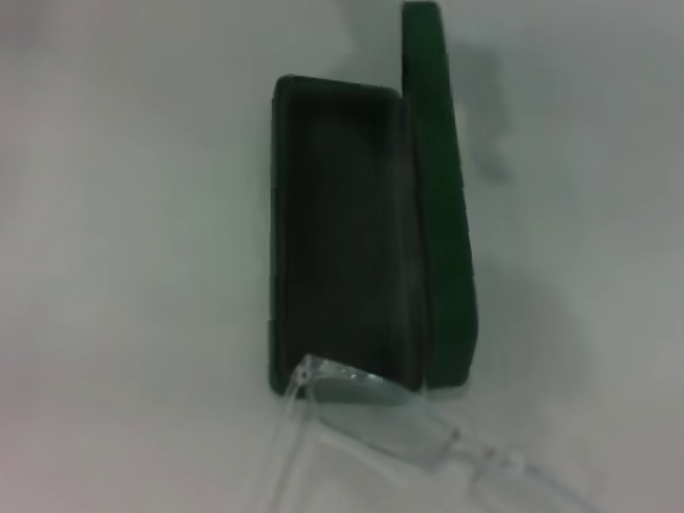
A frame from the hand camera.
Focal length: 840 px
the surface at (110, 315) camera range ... 13.0 inches.
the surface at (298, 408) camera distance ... 13.2 inches.
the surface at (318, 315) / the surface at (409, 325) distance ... 1.6 inches.
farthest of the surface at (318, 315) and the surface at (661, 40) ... The surface at (661, 40).
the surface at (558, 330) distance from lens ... 15.4 inches.
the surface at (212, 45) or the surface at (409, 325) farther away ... The surface at (212, 45).
